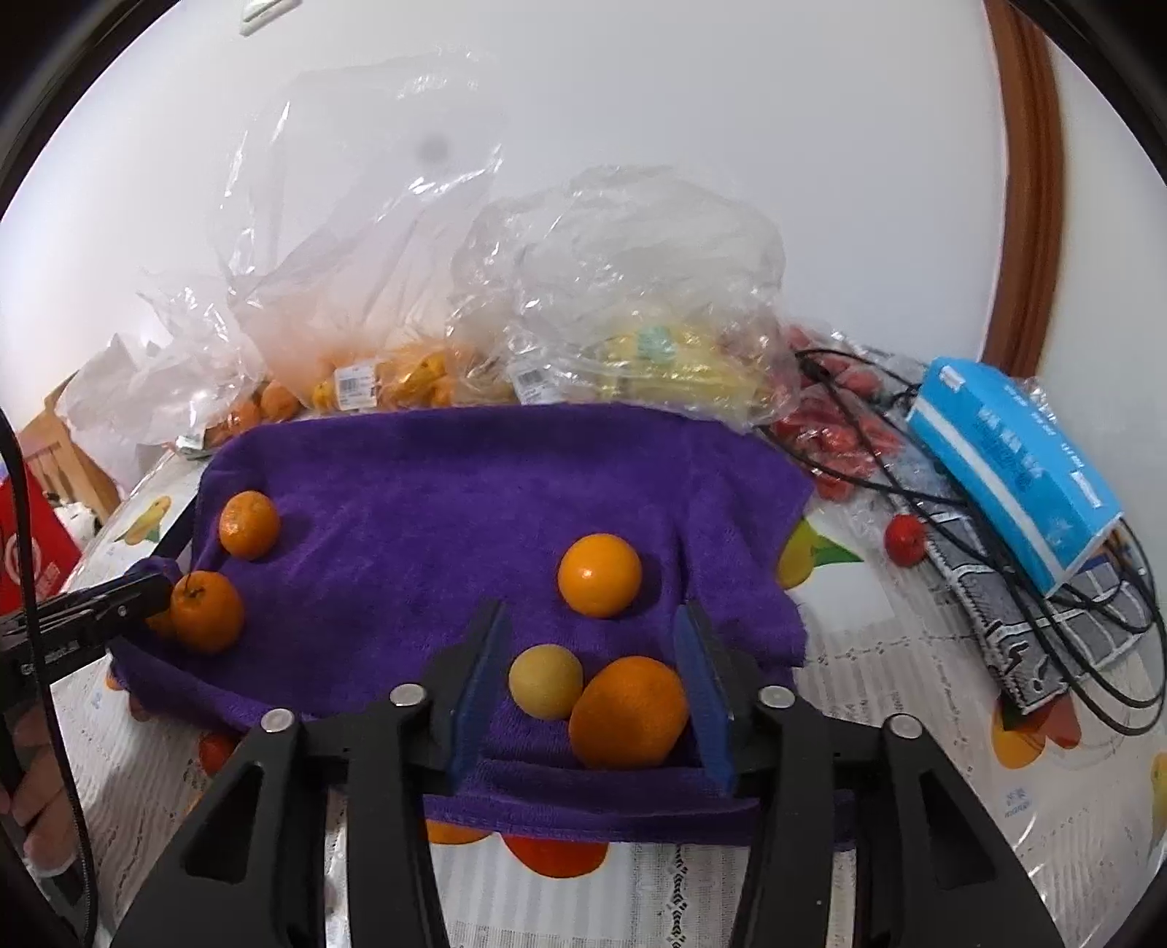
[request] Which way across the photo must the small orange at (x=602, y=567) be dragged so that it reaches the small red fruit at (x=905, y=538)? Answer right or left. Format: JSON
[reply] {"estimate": "right"}
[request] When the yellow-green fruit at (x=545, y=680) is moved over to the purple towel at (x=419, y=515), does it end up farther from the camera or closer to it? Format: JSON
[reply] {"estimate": "farther"}
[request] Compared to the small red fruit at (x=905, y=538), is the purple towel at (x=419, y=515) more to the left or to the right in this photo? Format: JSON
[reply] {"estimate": "left"}
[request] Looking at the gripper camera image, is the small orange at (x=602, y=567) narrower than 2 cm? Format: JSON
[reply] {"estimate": false}
